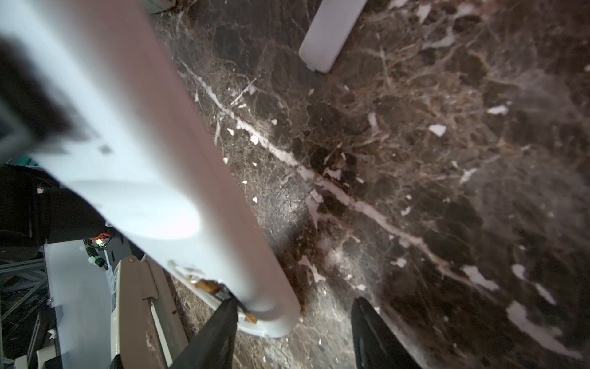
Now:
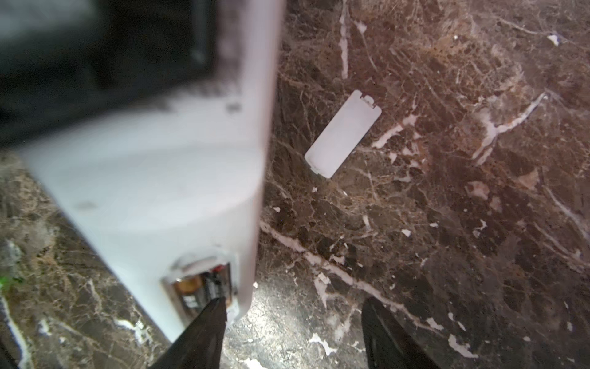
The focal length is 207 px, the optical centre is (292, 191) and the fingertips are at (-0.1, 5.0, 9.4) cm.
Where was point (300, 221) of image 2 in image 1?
[295, 131]
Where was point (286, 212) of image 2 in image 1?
[282, 123]
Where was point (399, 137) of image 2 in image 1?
out of view
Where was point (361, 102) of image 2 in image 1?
out of view
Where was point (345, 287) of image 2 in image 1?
[339, 207]
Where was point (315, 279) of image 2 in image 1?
[307, 196]
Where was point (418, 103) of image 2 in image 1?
out of view
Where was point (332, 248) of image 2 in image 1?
[327, 161]
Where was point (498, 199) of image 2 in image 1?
out of view
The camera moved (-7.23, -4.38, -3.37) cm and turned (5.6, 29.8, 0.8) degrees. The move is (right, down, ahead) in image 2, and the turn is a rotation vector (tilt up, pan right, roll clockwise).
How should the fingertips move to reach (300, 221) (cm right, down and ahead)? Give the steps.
In image 1: (295, 131)
Lens distortion: small
With the camera's turn undone = (295, 131) rotated by (-5.6, -29.8, -0.8) degrees = (178, 147)
Shift in x = 178 − 300 = -122 px
Pixels from centre = 178 − 292 = -114 px
Depth = (focal length × move right − pixels from centre × move ahead) ÷ shift = (207 × (-7.23) − (-114) × (-3.37)) ÷ (-122) = (-1496.61 − 384.18) ÷ (-122) = -1880.79 ÷ (-122) = 15.4 cm
Right of the camera = (x − centre x) × depth ÷ focal length = (300 − 292) × 15.4 ÷ 207 = 0.6 cm
Down from the camera = (y − centre y) × depth ÷ focal length = (221 − 191) × 15.4 ÷ 207 = 2.2 cm
From the fingertips = (right, down, depth) − fingertips = (0.6, 2.2, 15.4) − (-0.1, 5.0, 9.4) = (0.7, -2.8, 6.0) cm
If I closed now, would that point be between the fingertips? no
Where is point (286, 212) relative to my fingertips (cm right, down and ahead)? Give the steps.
In image 1: (282, 123)
Lens distortion: small
With the camera's turn undone = (282, 123) rotated by (-5.6, -29.8, -0.8) degrees = (161, 136)
Shift in x = 161 − 286 = -125 px
Pixels from centre = 161 − 292 = -131 px
Depth = (focal length × move right − pixels from centre × move ahead) ÷ shift = (207 × (-7.23) − (-131) × (-3.37)) ÷ (-125) = (-1496.61 − 441.47) ÷ (-125) = -1938.08 ÷ (-125) = 15.5 cm
Right of the camera = (x − centre x) × depth ÷ focal length = (286 − 292) × 15.5 ÷ 207 = -0.4 cm
Down from the camera = (y − centre y) × depth ÷ focal length = (212 − 191) × 15.5 ÷ 207 = 1.6 cm
From the fingertips = (right, down, depth) − fingertips = (-0.4, 1.6, 15.5) − (-0.1, 5.0, 9.4) = (-0.3, -3.4, 6.1) cm
If I closed now, would that point be between the fingertips? no
